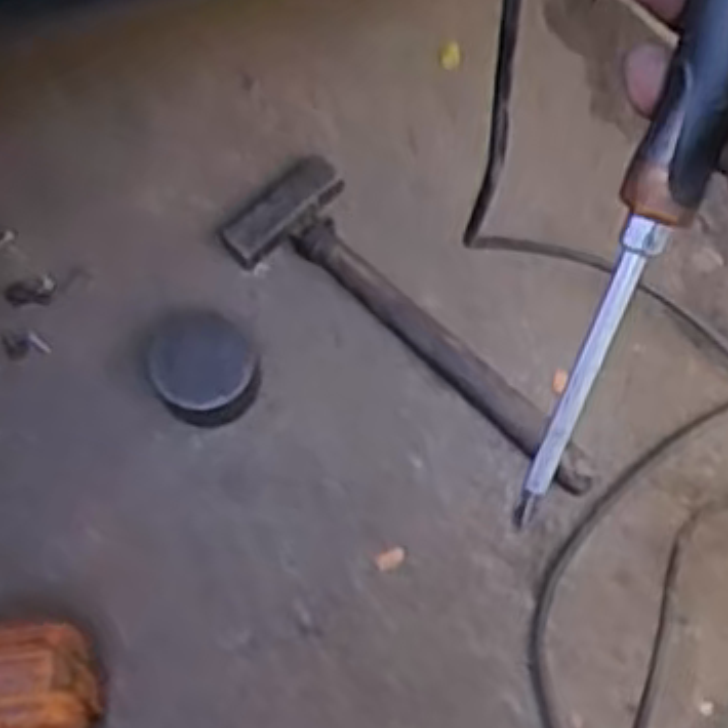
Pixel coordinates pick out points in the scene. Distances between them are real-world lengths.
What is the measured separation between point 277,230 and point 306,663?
0.253 m

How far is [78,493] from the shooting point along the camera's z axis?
27.11 inches

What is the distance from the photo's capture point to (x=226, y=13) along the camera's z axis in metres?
0.781

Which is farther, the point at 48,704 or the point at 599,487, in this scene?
the point at 599,487

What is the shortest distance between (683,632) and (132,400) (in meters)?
0.335

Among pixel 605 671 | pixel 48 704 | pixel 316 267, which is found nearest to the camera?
pixel 48 704

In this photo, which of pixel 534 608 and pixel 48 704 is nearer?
pixel 48 704

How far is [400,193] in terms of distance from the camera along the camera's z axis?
759 millimetres

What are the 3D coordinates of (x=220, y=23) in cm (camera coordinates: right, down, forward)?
(-9.5, -22.6, 78.2)

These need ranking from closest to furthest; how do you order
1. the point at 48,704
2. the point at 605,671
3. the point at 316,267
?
the point at 48,704 < the point at 605,671 < the point at 316,267

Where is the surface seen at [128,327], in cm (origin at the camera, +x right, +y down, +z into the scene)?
(-13.8, -2.2, 70.6)

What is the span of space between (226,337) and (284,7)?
9.80 inches

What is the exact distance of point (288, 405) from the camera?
2.331 feet

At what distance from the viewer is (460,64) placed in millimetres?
775

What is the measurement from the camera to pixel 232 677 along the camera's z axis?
0.657 m

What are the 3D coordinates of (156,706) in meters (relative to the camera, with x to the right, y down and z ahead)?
(-0.109, 0.180, 0.653)

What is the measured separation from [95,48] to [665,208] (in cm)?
55.9

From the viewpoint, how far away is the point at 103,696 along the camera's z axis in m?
0.653

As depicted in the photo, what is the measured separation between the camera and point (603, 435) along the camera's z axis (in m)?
0.681

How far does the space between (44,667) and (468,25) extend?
0.470m

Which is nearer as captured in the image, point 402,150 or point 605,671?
point 605,671

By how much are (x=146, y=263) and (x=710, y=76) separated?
1.626 feet

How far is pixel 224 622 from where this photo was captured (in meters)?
0.666
